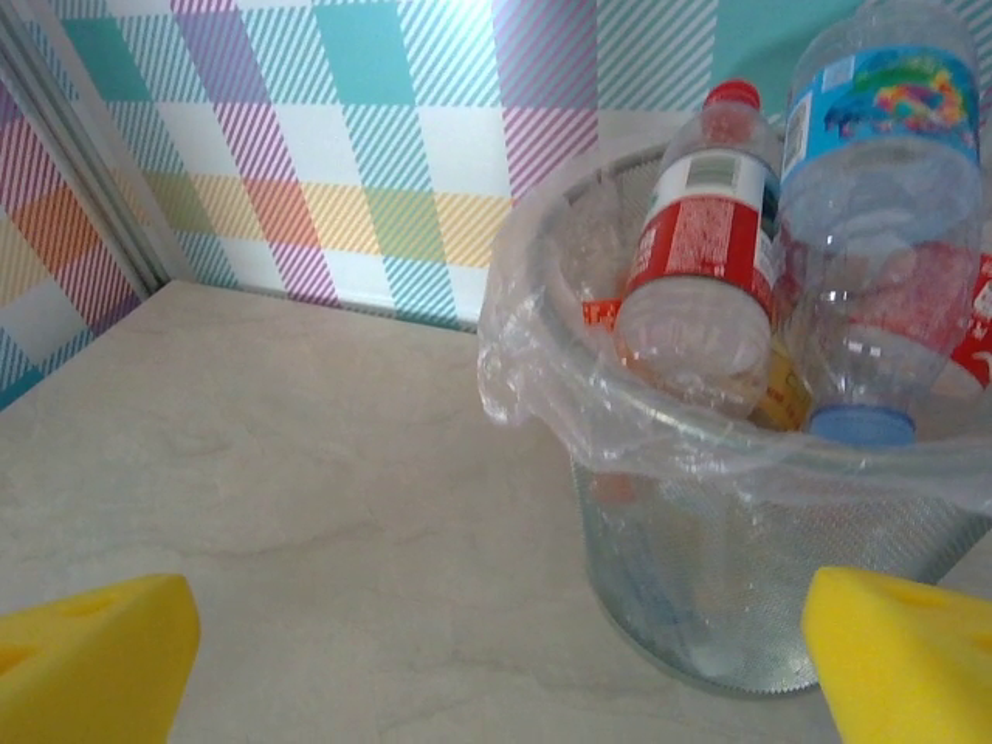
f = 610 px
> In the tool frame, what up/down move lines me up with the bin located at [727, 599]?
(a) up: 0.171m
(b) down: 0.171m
(b)
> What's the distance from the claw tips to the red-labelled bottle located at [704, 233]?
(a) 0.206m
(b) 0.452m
(a)
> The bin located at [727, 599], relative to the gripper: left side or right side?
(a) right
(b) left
(a)
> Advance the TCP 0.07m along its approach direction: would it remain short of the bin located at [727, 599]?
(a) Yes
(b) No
(a)
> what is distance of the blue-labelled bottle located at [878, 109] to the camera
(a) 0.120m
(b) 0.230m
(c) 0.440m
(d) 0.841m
(b)
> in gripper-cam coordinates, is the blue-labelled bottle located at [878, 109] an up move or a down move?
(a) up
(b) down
(a)
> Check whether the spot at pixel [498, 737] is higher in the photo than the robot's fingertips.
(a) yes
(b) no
(b)
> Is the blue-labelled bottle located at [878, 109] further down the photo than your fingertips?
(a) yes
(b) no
(b)
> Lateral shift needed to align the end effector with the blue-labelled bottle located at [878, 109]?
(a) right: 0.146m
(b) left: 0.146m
(a)
